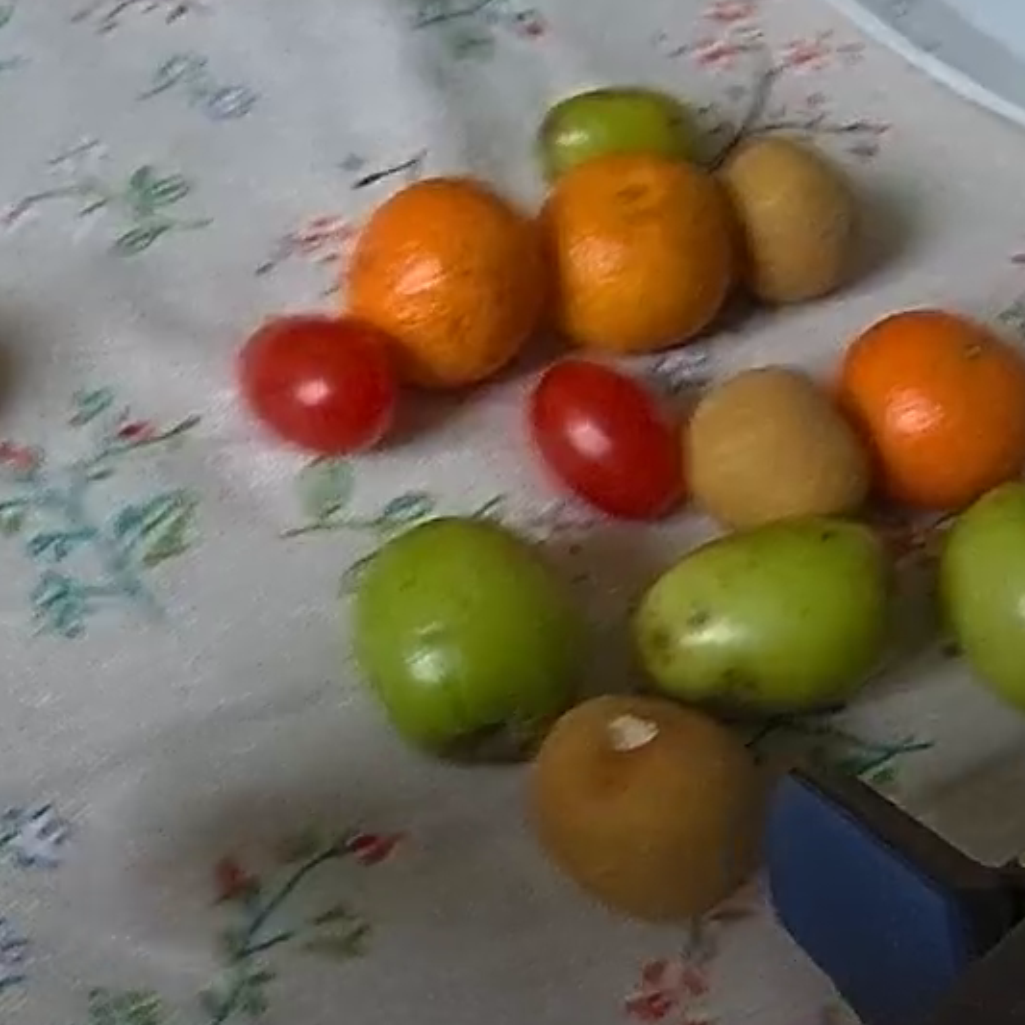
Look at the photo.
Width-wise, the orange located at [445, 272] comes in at 3.1 centimeters.
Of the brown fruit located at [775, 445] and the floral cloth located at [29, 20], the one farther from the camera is the floral cloth.
